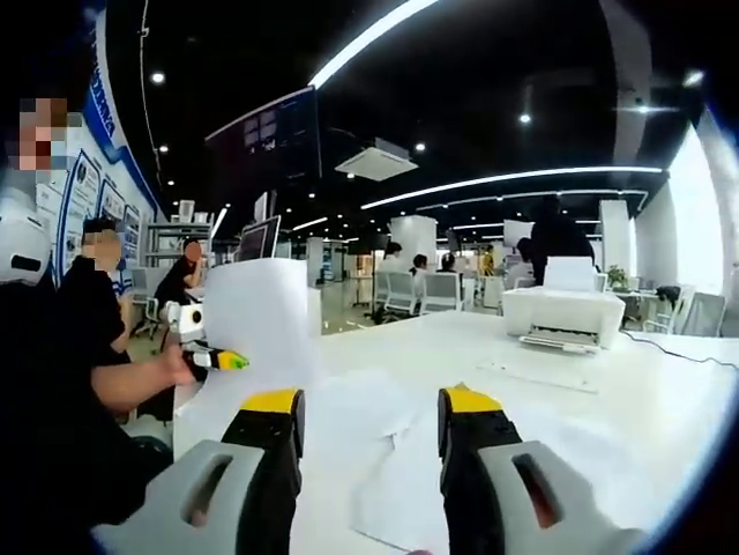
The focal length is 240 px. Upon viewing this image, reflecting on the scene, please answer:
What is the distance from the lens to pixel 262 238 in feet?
2.601

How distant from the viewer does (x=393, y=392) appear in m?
0.390

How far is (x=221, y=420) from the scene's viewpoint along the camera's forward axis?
26.0 centimetres

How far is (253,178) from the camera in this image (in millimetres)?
771

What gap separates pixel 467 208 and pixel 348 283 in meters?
3.471

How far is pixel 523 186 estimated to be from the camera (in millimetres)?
4176

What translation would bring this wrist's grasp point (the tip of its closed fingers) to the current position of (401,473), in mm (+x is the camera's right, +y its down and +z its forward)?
(21, 148, 69)

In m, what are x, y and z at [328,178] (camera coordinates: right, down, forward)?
(-0.815, -1.994, 4.404)

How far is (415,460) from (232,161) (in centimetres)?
106.5

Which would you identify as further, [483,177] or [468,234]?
[468,234]

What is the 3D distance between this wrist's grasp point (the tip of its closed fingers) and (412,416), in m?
0.235

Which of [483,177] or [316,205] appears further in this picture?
[316,205]

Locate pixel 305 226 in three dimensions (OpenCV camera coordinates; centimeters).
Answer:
(-152.0, -128.7, 546.3)

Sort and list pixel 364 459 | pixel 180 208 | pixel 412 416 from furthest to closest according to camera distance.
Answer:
pixel 180 208 → pixel 412 416 → pixel 364 459

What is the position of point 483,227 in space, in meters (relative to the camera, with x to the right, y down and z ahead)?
(2.819, -1.344, 5.519)

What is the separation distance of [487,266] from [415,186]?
2525 millimetres

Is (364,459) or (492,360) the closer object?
(364,459)

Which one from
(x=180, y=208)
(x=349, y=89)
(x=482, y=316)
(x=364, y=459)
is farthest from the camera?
(x=180, y=208)

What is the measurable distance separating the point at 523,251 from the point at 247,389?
276.1 centimetres

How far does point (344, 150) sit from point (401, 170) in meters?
0.919

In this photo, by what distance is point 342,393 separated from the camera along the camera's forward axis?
38.2cm

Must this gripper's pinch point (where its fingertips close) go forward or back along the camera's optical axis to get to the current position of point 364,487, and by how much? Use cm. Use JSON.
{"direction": "forward", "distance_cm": 4.9}

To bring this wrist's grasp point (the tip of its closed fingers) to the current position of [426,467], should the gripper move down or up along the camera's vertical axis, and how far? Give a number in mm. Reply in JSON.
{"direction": "down", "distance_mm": 148}

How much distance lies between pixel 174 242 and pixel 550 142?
23.984ft

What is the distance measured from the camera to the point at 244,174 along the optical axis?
77.6 centimetres

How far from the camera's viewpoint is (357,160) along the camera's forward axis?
3155 mm

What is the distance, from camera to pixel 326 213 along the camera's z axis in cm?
545.9
